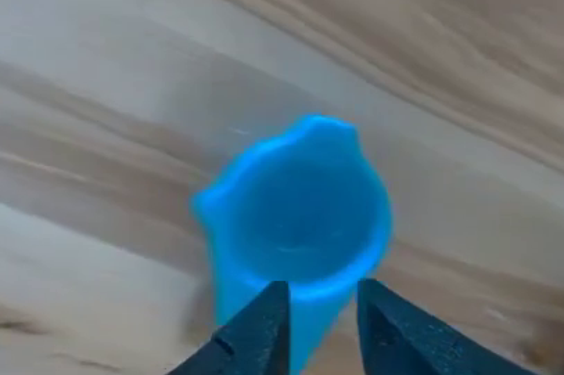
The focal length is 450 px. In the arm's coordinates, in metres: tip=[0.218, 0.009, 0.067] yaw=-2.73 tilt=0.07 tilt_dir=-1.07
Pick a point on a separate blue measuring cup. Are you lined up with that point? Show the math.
Separate blue measuring cup: at (294, 211)
Spot straight below the gripper: (315, 225)
Gap right in the image ≈ -0.007 m
Gap up in the image ≈ 0.005 m
Image right, in the arm's axes = (cos(yaw), sin(yaw)) = (cos(-2.73), sin(-2.73)) = (-0.916, -0.400)
Image up, in the arm's axes = (-sin(yaw), cos(yaw)) = (0.400, -0.916)
Move = gap right × image right + gap up × image up = -0.007 × (-0.916, -0.400) + 0.005 × (0.400, -0.916) = (0.008, -0.002) m
Goal = tip + move = (0.218, 0.009) + (0.008, -0.002) = (0.226, 0.007) m
Distance to move = √(0.008² + (-0.002)²) = 0.008 m
Lined up (within 0.02 m)? 0.008 < 0.02, so yes
